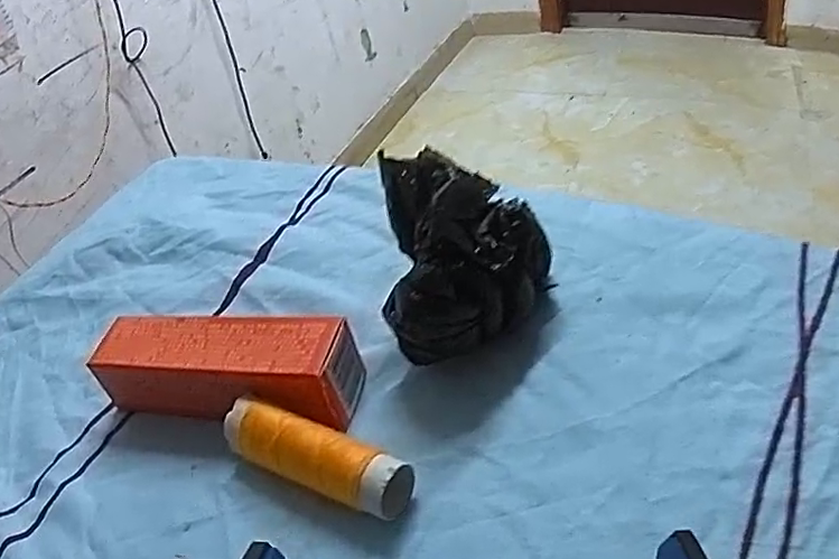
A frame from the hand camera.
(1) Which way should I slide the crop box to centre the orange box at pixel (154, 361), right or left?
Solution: left
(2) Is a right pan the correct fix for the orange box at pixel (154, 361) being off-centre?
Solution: no
